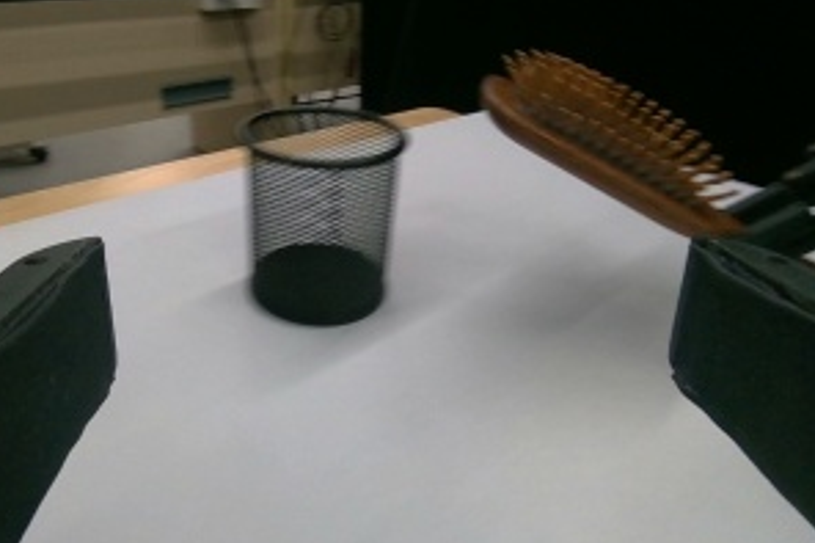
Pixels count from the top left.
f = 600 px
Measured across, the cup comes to 7 centimeters.
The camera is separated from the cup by 29 centimeters.
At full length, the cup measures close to 12 centimeters.
